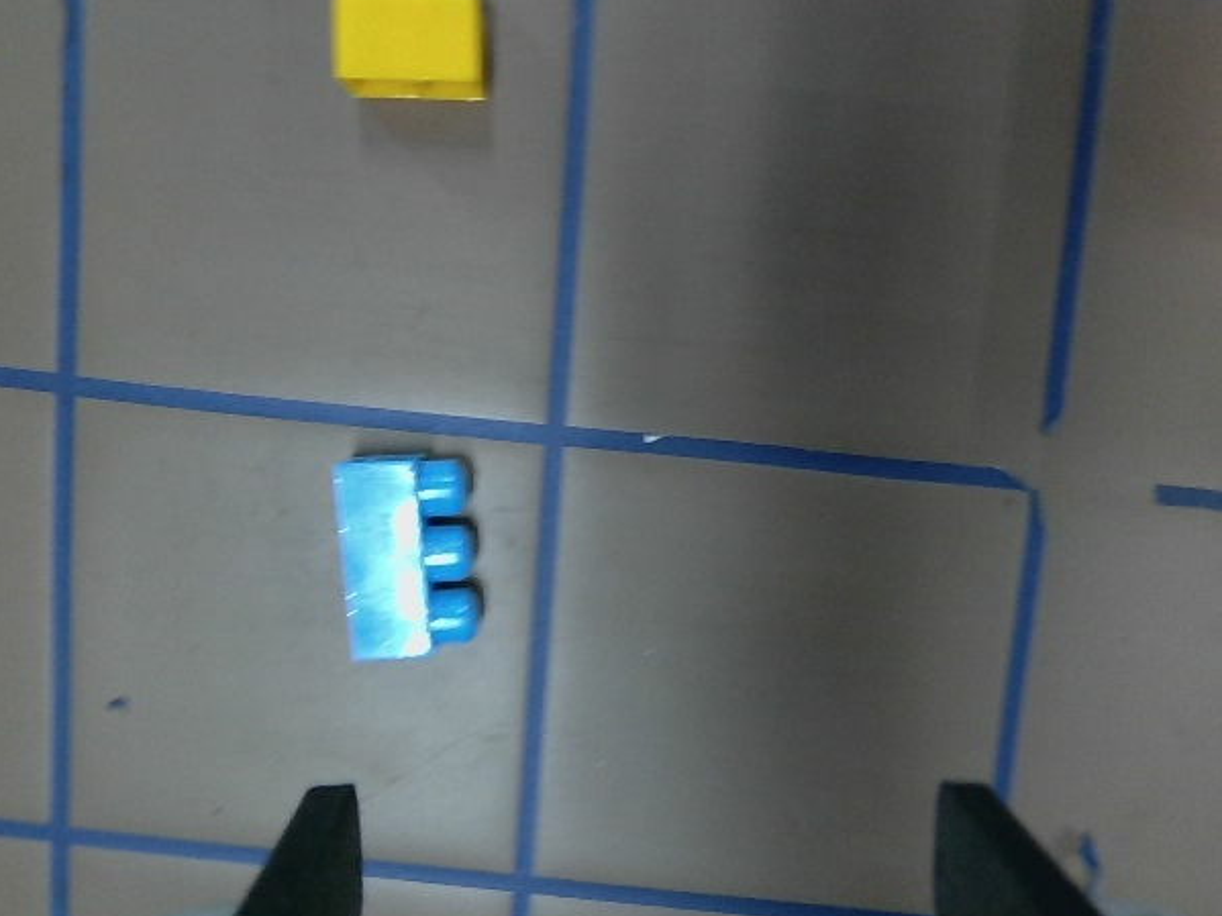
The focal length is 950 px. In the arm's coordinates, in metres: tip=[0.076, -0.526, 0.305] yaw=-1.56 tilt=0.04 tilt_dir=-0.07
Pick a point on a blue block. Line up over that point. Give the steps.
Blue block: pixel (400, 549)
Where the gripper would land: (608, 532)
Error right in the image ≈ -0.097 m
Error up in the image ≈ -0.002 m
Image right, in the arm's axes = (cos(yaw), sin(yaw)) = (cos(-1.56), sin(-1.56)) = (0.011, -1.000)
Image up, in the arm's axes = (-sin(yaw), cos(yaw)) = (1.000, 0.011)
Move = error right × image right + error up × image up = -0.097 × (0.011, -1.000) + (-0.002) × (1.000, 0.011) = (-0.003, 0.097) m
Goal = tip + move = (0.076, -0.526) + (-0.003, 0.097) = (0.073, -0.429) m
Distance to move = √((-0.003)² + 0.097²) = 0.097 m
Lined up before the move (within 0.02 m)? 0.097 ≥ 0.02, so no
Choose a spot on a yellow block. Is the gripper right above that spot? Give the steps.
Yellow block: pixel (400, 43)
Where the gripper would land: (608, 532)
Error right in the image ≈ -0.089 m
Error up in the image ≈ 0.223 m
Image right, in the arm's axes = (cos(yaw), sin(yaw)) = (cos(-1.56), sin(-1.56)) = (0.011, -1.000)
Image up, in the arm's axes = (-sin(yaw), cos(yaw)) = (1.000, 0.011)
Move = error right × image right + error up × image up = -0.089 × (0.011, -1.000) + 0.223 × (1.000, 0.011) = (0.222, 0.091) m
Goal = tip + move = (0.076, -0.526) + (0.222, 0.091) = (0.298, -0.435) m
Distance to move = √(0.222² + 0.091²) = 0.240 m
Lined up (within 0.02 m)? 0.240 ≥ 0.02, so no
